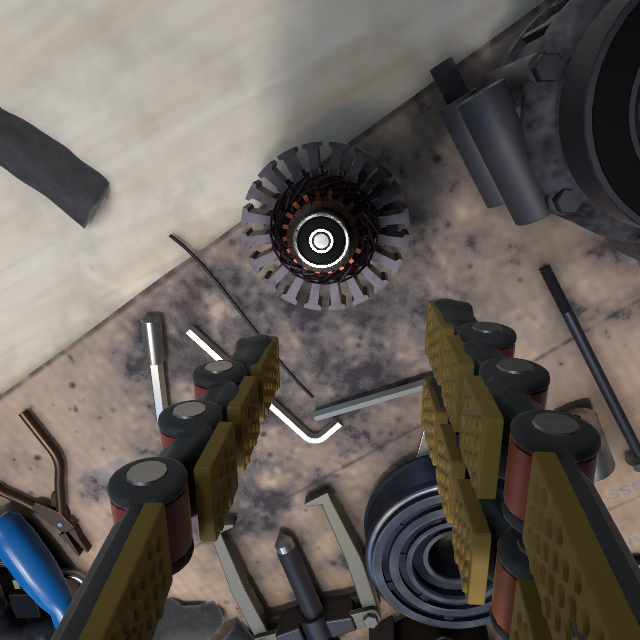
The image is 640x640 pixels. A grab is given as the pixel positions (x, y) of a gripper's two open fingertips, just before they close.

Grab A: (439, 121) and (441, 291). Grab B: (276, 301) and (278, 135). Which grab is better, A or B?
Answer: B

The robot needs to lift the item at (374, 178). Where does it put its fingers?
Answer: [[291, 309], [422, 211]]

